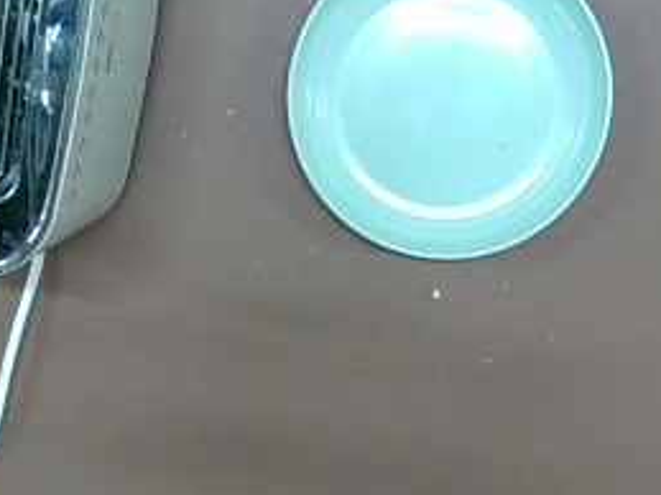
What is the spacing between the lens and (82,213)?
1.767 feet

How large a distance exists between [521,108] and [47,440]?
384 mm

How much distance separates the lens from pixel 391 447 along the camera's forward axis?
66.7 cm

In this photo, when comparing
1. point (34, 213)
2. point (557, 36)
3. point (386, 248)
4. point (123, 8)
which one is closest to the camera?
point (34, 213)

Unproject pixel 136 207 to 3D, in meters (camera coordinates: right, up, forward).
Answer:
(-0.125, 0.025, 0.641)

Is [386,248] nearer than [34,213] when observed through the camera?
No

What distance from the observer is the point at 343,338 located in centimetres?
65.4

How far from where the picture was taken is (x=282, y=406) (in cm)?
66.3

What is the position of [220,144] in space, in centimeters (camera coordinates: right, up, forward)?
(-7.0, 6.6, 63.3)

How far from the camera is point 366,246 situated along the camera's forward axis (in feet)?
2.110

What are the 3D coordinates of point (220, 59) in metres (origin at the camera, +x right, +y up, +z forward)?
(-0.069, 0.117, 0.624)

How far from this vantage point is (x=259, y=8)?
61.8 centimetres

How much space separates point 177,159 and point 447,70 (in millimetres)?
180

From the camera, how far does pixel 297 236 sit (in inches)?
25.31

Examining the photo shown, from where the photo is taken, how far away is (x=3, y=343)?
25.90 inches

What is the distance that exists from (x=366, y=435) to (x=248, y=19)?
0.928 ft

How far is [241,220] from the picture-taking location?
2.105ft

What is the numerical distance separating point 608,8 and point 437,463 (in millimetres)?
316

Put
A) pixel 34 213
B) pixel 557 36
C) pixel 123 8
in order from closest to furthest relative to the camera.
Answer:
1. pixel 34 213
2. pixel 123 8
3. pixel 557 36

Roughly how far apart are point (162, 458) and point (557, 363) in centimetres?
27.4

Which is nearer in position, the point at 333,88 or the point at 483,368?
the point at 333,88

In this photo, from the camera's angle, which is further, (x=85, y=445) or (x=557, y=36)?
(x=85, y=445)

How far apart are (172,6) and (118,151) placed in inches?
4.11
